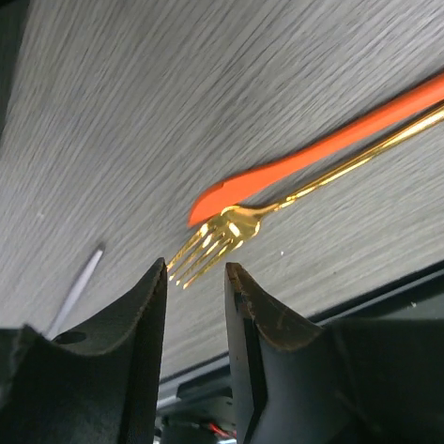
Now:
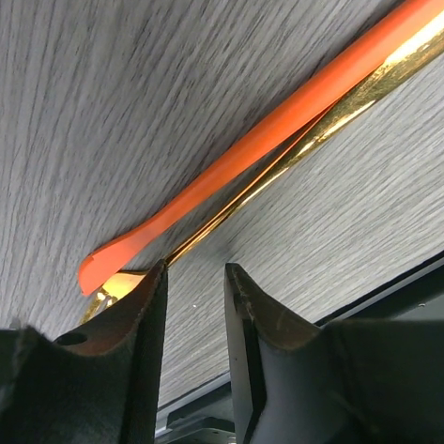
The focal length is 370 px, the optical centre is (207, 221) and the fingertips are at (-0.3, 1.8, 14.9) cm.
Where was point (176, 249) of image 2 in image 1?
[299, 190]
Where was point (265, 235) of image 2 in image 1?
[380, 187]
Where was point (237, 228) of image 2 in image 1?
[361, 176]
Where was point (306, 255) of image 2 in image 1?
[405, 213]
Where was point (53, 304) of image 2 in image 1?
[150, 233]
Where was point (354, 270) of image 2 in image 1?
[437, 236]
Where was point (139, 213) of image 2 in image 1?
[286, 147]
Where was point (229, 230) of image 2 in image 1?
[353, 177]
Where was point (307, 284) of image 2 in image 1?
[392, 244]
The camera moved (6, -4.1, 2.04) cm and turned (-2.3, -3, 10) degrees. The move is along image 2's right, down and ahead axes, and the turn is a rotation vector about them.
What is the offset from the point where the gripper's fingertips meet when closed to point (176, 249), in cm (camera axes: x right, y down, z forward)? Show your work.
Same point in image 1: (299, 190)
Lens distortion: small
Corrected for the turn = (299, 190) rotated by (2.3, 3, -10) degrees = (312, 157)
Disparity in x = 312 − 176 = 136 px
Pixels from centre = 312 − 207 = 105 px
Depth = (focal length × move right − pixels from centre × move ahead) / disparity = (370 × 6 − 105 × 2.04) / 136 = (2220 − 214.2) / 136 = 2005.8 / 136 = 14.7 cm
Right of the camera = (x − centre x) × depth / focal length = (176 − 207) × 14.7 / 370 = -1.2 cm
Down from the camera = (y − centre y) × depth / focal length = (249 − 221) × 14.7 / 370 = 1.1 cm
Offset = (right, down, depth) − fingertips = (-1.2, 1.1, 14.7) − (-0.3, 1.8, 14.9) = (-0.9, -0.7, -0.2) cm
Between the fingers? yes
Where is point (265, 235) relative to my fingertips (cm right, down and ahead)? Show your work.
Same point in image 1: (380, 187)
Lens distortion: small
Corrected for the turn = (380, 187) rotated by (2.3, 3, -10) degrees = (395, 139)
Disparity in x = 395 − 265 = 130 px
Pixels from centre = 395 − 207 = 188 px
Depth = (focal length × move right − pixels from centre × move ahead) / disparity = (370 × 6 − 188 × 2.04) / 130 = (2220 − 383.52) / 130 = 1836.48 / 130 = 14.1 cm
Right of the camera = (x − centre x) × depth / focal length = (265 − 207) × 14.1 / 370 = 2.2 cm
Down from the camera = (y − centre y) × depth / focal length = (235 − 221) × 14.1 / 370 = 0.5 cm
Offset = (right, down, depth) − fingertips = (2.2, 0.5, 14.1) − (-0.3, 1.8, 14.9) = (2.5, -1.3, -0.8) cm
Between the fingers? maybe
